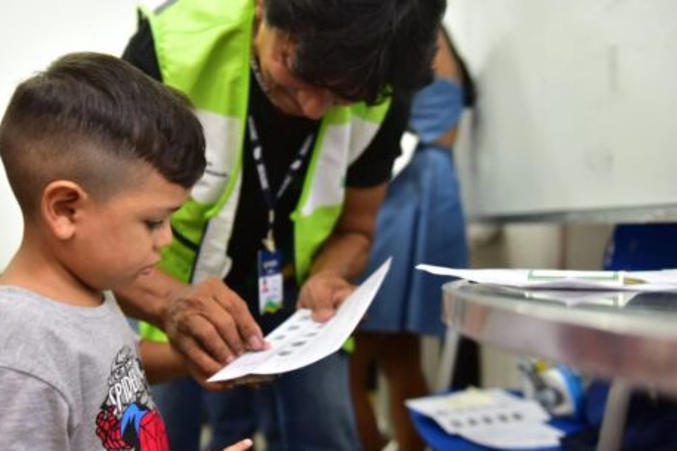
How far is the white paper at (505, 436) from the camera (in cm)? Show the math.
Edges: (462, 438), (563, 432)
Real span ≈ 17.4 cm
Span in the image = √((563 − 462)² + (438 − 432)²) = 101 px
Focal length ≈ 660 px
Depth = focal length × real span ÷ span in the image = 660 × 17.4 ÷ 101 = 113.7 cm
